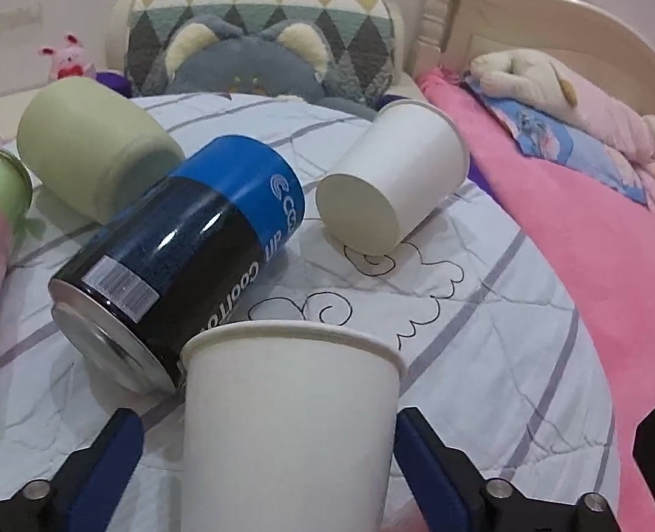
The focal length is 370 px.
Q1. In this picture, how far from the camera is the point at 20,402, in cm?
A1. 11.5 cm

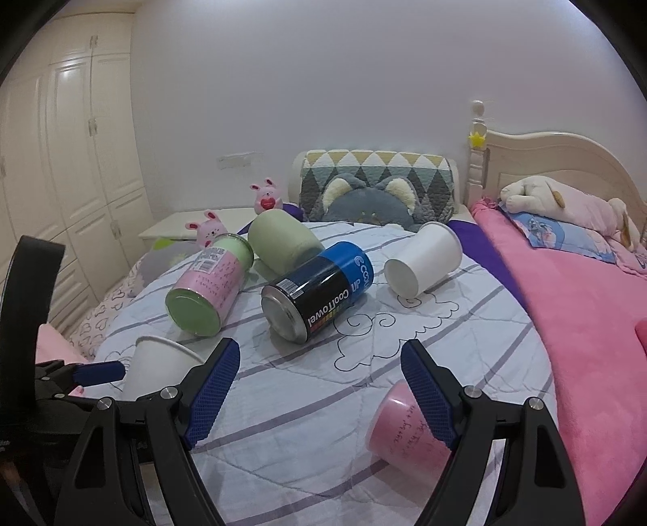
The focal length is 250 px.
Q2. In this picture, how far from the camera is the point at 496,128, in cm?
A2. 79.3 cm

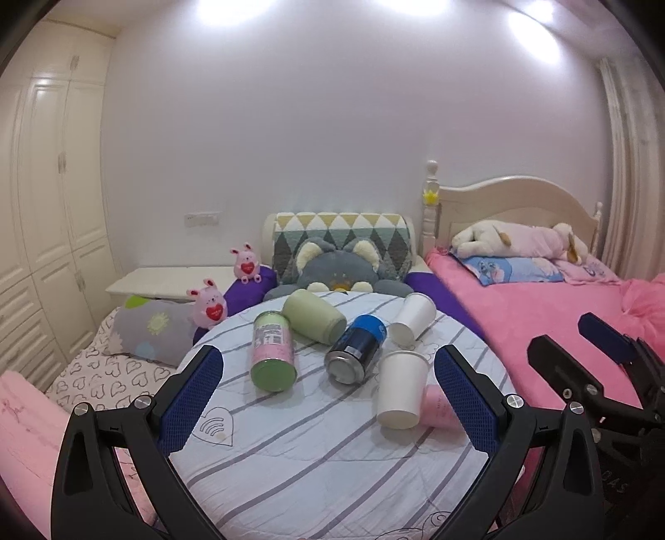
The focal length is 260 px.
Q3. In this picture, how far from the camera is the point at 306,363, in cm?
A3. 40.4 cm

